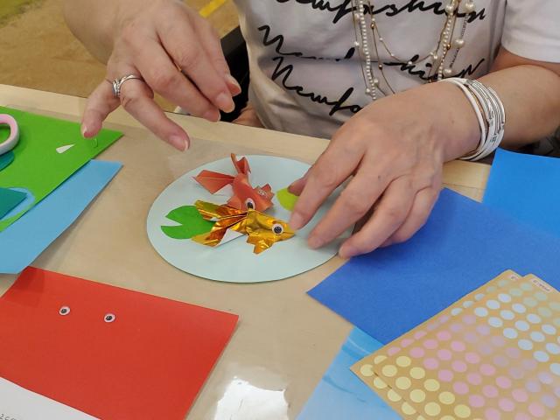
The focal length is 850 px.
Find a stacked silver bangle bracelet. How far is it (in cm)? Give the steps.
Pixel: (483, 115)
Edge pixels: (474, 80), (493, 150)
Span in pixels = √((493 - 474)² + (150 - 80)²) = 73 px
Real span ≈ 5.7 cm
Distance = focal length · real span / span in pixels = 850 · 5.7 / 73 = 66.4 cm
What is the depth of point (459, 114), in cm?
65.8
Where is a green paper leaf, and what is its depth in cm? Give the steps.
Pixel: (186, 223)
Edge pixels: (161, 227), (213, 221)
Span in pixels = √((213 - 161)² + (227 - 221)²) = 52 px
Real span ≈ 3.9 cm
Distance = focal length · real span / span in pixels = 850 · 3.9 / 52 = 63.8 cm
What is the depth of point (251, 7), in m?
0.781
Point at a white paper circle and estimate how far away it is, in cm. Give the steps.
Pixel: (238, 249)
Edge pixels: (147, 223), (348, 235)
Span in pixels = √((348 - 147)² + (235 - 223)²) = 201 px
Real span ≈ 14.5 cm
Distance = focal length · real span / span in pixels = 850 · 14.5 / 201 = 61.3 cm
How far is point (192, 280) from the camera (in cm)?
59.7
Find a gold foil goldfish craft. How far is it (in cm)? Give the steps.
Pixel: (241, 226)
Edge pixels: (200, 214), (293, 234)
Span in pixels = √((293 - 200)² + (234 - 214)²) = 95 px
Real span ≈ 7.0 cm
Distance = focal length · real span / span in pixels = 850 · 7.0 / 95 = 62.6 cm
